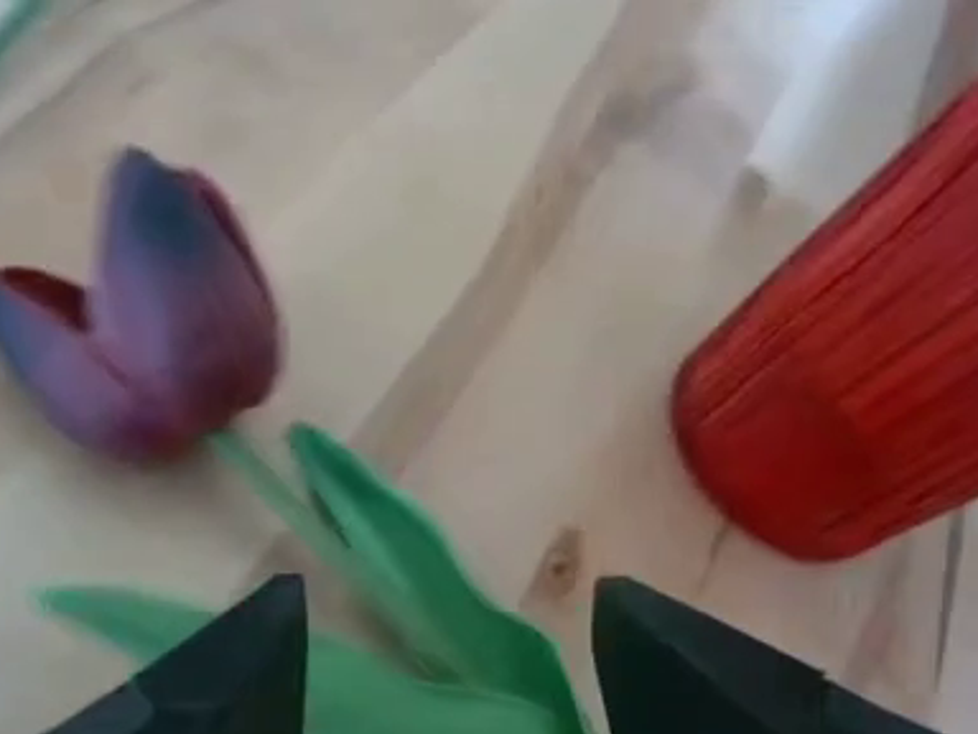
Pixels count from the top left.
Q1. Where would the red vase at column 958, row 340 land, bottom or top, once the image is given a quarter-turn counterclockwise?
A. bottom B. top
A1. B

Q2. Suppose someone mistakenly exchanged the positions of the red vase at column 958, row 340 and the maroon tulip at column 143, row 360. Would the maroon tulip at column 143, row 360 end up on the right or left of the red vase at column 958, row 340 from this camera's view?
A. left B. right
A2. B

